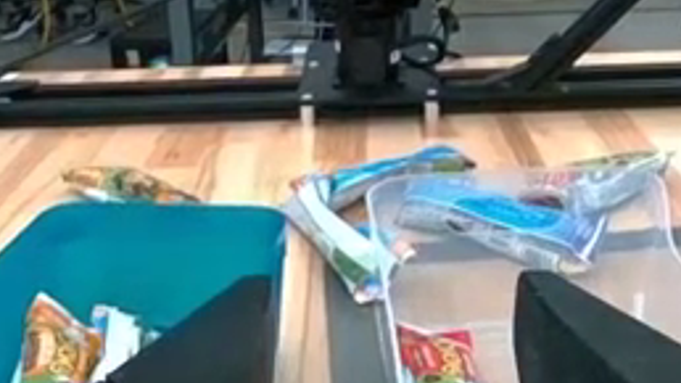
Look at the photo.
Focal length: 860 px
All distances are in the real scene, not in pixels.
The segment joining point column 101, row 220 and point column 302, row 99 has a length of 14.0 inches.
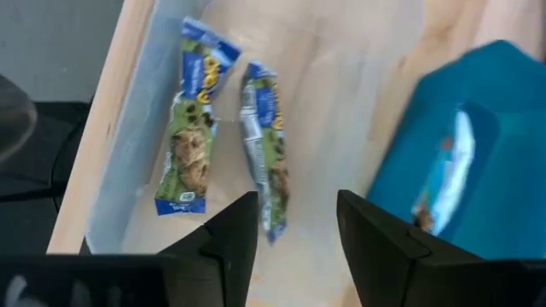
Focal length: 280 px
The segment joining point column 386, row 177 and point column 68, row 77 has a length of 34.6 inches.
